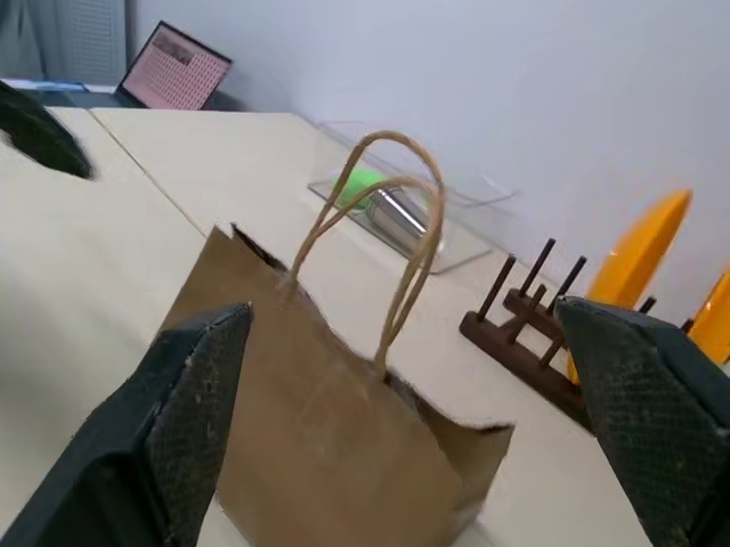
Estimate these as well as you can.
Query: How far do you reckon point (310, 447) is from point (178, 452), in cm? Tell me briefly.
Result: Roughly 14.3 centimetres in a straight line.
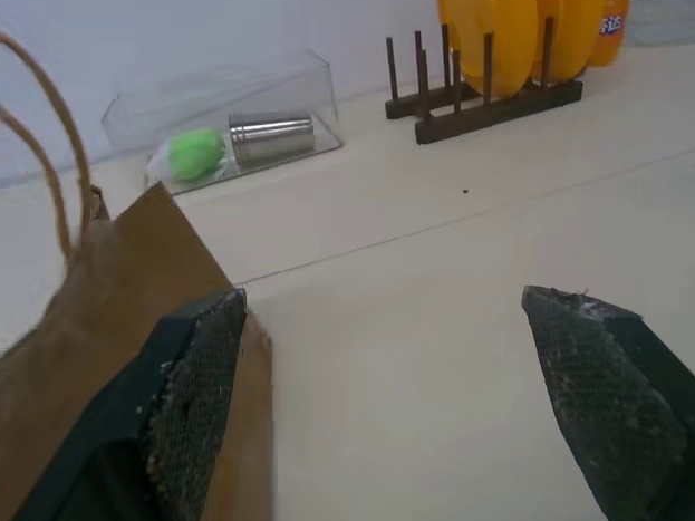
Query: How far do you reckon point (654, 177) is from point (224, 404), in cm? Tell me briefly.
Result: Roughly 39.6 centimetres in a straight line.
